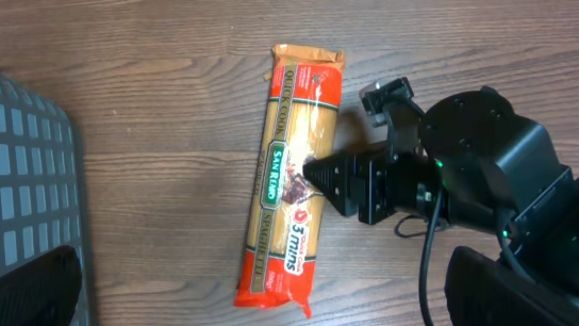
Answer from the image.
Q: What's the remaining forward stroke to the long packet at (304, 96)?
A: 320 mm.
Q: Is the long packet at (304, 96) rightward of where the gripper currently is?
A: Yes.
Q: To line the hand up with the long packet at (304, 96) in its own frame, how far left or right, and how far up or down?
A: 56 mm right, 57 mm down.
